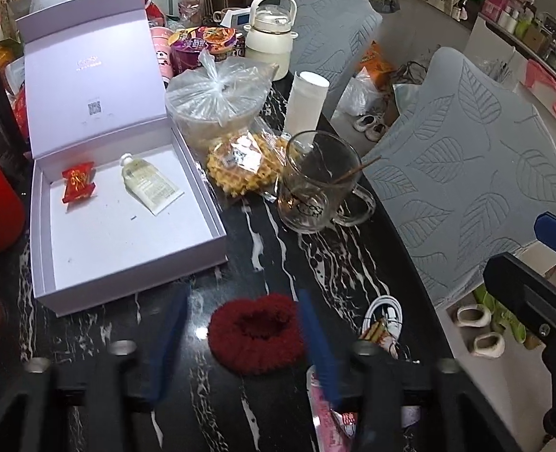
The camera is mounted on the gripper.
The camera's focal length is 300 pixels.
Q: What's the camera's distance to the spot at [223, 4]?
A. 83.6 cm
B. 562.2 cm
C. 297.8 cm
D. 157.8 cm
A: A
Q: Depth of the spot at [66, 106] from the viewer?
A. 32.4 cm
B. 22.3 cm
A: A
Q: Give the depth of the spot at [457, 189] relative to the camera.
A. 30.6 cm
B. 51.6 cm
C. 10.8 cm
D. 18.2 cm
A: B
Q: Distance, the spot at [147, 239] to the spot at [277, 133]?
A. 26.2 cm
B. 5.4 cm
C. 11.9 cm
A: A
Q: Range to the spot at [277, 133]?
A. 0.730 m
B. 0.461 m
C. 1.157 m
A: B
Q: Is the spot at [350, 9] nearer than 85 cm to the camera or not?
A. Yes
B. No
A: A
